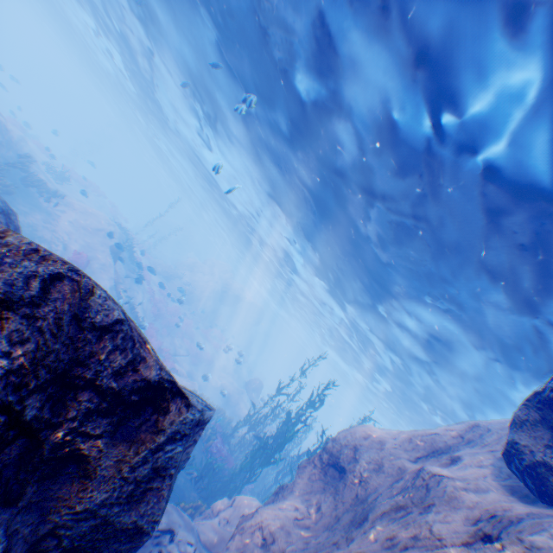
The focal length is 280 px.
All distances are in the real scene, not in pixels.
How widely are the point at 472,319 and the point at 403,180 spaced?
19.3ft

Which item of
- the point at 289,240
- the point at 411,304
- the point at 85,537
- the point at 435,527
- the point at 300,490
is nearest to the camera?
the point at 85,537

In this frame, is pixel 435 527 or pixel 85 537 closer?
pixel 85 537

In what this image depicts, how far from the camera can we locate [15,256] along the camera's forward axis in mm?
2371

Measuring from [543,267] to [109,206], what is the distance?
42340 millimetres

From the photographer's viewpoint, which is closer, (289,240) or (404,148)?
(404,148)

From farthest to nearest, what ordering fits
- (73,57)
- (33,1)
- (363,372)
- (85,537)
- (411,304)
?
1. (73,57)
2. (33,1)
3. (363,372)
4. (411,304)
5. (85,537)

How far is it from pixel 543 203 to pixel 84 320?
27.1 ft

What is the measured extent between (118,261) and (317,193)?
1694 cm

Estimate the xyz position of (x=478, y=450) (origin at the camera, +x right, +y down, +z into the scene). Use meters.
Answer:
(4.50, 3.88, 6.16)

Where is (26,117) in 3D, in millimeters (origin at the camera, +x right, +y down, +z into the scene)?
(-42011, -26629, 46438)

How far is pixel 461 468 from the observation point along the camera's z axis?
538 cm

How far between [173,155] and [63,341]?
39.2 meters

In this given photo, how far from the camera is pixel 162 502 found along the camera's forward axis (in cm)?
283

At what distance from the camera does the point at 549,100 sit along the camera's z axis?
470 centimetres

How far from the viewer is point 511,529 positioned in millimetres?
3406

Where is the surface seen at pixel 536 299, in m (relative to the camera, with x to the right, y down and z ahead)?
(7.03, 0.62, 7.48)

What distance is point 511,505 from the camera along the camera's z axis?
4109 millimetres

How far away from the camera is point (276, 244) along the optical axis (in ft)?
80.6

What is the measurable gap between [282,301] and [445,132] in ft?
131

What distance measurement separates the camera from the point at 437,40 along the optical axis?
17.6 feet

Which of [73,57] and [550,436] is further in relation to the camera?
[73,57]

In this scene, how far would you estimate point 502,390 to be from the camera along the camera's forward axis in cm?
1169
